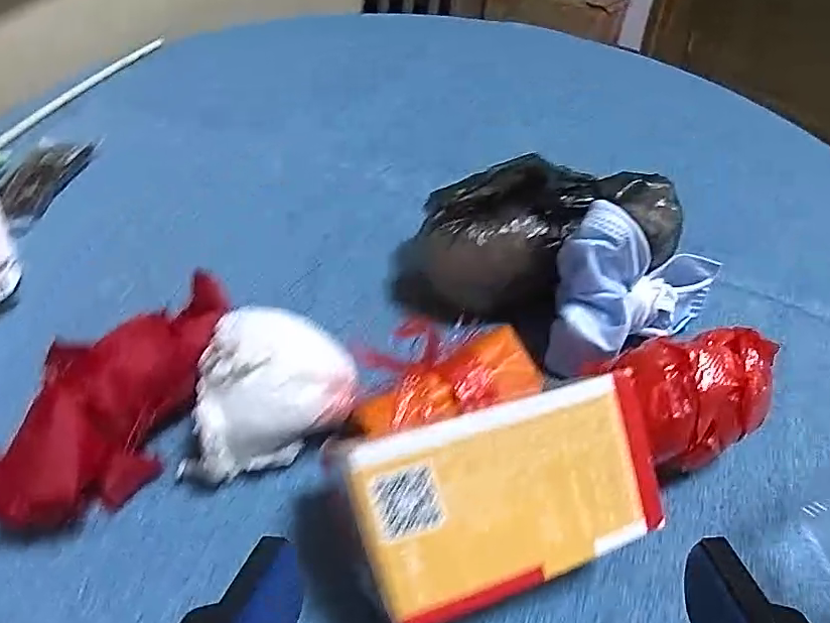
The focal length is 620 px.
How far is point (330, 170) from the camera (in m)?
0.341
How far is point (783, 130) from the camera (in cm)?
52.4
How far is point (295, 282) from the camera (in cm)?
26.9
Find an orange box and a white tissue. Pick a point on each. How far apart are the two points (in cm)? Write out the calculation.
Orange box: pixel (470, 509), depth ~ 14.5 cm
White tissue: pixel (275, 381), depth ~ 18.1 cm
Gap across the image ~ 6.8 cm
Depth gap = 18.1 - 14.5 = 3.6 cm
Straight-line distance = sqrt(gap across the image**2 + depth gap**2) = sqrt(6.8**2 + 3.6**2) = 7.7 cm
